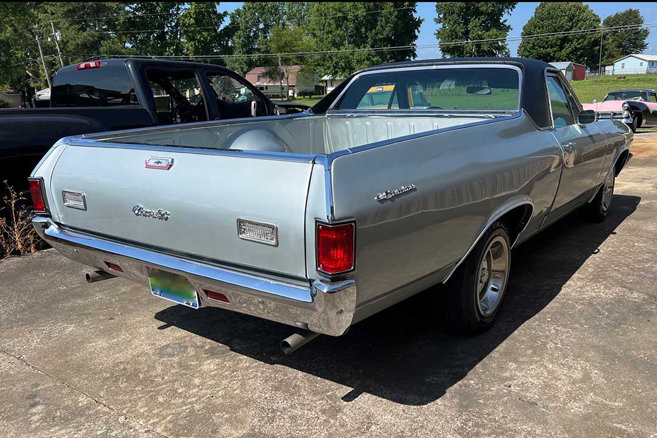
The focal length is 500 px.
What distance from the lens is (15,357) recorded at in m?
3.17

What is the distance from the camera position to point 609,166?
17.5 feet

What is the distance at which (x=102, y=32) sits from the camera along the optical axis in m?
51.2

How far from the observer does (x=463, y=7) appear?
74.5 m

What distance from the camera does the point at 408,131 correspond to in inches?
176

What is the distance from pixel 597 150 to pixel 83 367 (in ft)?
15.2

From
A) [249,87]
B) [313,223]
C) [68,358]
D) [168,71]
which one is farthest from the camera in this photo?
[249,87]

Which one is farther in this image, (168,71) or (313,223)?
(168,71)

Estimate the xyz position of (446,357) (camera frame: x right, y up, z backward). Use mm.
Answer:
(727, -850, -3100)

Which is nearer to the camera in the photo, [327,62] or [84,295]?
[84,295]

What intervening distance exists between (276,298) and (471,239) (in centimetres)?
124

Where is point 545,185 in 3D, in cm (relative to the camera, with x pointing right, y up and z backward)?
(158, 24, -367)

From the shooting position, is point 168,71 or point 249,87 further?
point 249,87

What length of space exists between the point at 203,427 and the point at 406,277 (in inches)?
49.1

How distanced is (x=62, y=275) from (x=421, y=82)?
3.70 metres

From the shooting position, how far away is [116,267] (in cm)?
296

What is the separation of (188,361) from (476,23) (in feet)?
262

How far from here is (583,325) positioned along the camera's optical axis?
3.46 meters

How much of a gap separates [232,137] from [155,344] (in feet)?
5.55

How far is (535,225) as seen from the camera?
3.85 metres

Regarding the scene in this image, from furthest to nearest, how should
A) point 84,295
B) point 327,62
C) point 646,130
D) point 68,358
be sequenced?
point 327,62, point 646,130, point 84,295, point 68,358

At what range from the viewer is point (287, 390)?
2.80 m

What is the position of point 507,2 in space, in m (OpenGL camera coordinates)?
(26.50, 31.99, -74.62)
